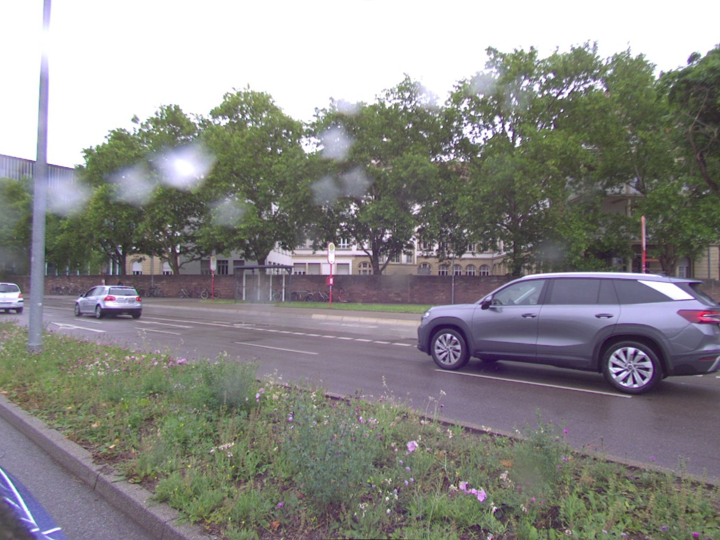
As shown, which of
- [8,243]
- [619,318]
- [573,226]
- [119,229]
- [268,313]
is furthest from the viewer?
[8,243]

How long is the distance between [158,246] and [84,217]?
23.2 feet

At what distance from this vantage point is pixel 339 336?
560 inches

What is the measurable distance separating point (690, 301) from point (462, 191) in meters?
26.6

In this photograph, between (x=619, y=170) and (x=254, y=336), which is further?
(x=619, y=170)

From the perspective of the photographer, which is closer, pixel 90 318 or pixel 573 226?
pixel 90 318

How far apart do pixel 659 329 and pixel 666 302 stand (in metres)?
0.39

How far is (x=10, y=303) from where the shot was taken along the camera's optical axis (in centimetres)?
2101

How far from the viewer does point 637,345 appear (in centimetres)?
581

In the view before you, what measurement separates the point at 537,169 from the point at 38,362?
2699cm

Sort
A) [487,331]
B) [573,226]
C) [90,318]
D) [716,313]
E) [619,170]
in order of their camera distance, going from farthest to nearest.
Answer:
[619,170] → [573,226] → [90,318] → [487,331] → [716,313]

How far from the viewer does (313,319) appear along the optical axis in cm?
2079

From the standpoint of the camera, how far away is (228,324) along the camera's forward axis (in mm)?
19122

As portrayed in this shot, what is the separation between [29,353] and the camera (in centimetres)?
764

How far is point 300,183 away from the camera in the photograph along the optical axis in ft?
120

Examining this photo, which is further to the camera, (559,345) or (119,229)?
(119,229)

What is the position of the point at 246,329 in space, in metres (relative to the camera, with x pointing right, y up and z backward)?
(-4.13, -2.11, -16.51)

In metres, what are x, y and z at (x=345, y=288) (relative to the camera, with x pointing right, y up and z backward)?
(-1.17, -1.48, -37.45)

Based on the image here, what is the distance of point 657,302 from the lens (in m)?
5.80

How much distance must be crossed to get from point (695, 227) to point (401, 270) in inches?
1603

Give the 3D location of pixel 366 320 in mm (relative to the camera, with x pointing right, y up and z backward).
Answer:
(286, -2066, -18983)

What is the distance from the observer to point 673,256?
3382 centimetres

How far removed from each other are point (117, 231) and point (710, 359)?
44448mm
